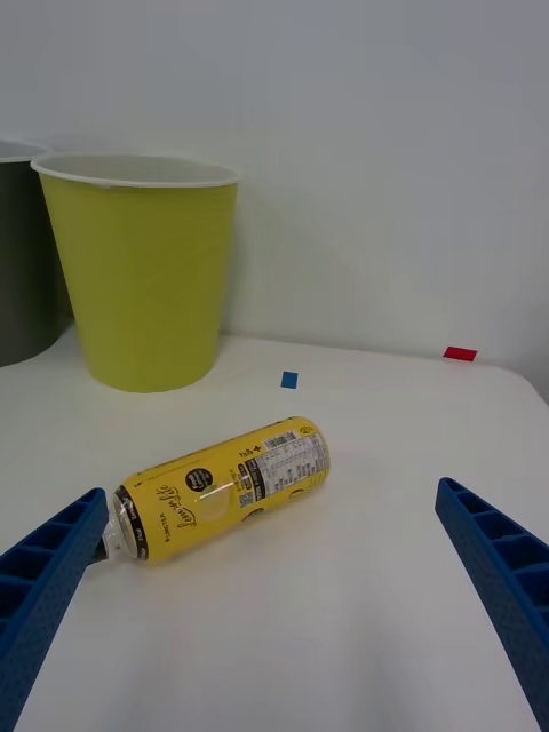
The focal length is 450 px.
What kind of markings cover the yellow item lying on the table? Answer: printed text and a barcode
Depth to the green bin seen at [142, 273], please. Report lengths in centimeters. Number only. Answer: 42.5
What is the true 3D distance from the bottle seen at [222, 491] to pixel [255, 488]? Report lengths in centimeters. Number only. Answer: 2.7
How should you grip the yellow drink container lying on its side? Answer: Close the jaws gently across its rounded body near the middle so it doesn't roll away or get crushed.
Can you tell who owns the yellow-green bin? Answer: No, I can't tell who owns the bin from this photo.
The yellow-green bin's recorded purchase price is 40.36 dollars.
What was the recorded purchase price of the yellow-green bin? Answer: Its recorded purchase price was 40.36 dollars.
